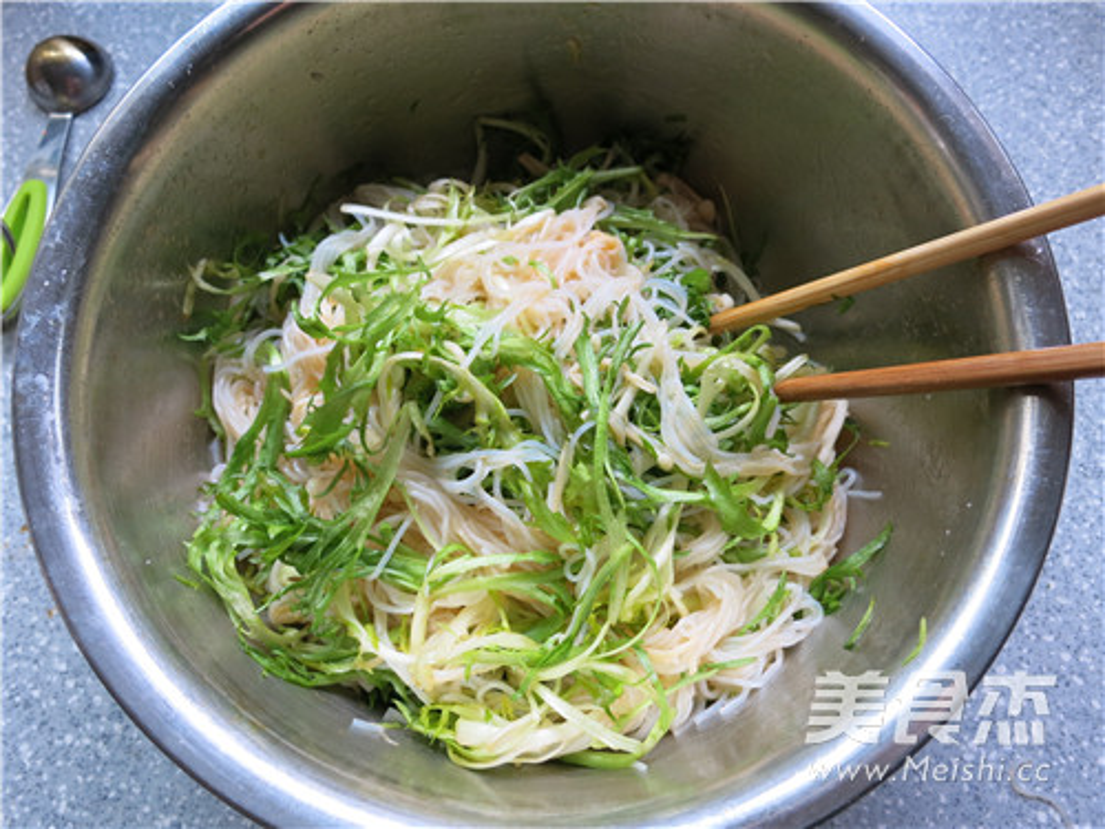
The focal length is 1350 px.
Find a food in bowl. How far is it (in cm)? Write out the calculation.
Position in the image: (513, 465)
Opposite edges: (195, 286), (832, 604)
Apparent size = √((832 - 195)² + (604 - 286)²) = 712 px
Real size ≈ 17.5 cm
Distance = focal length · real size / apparent size = 1350 · 17.5 / 712 = 33.2 cm
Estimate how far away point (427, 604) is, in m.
0.323
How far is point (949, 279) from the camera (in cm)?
31.8
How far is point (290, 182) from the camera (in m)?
0.362
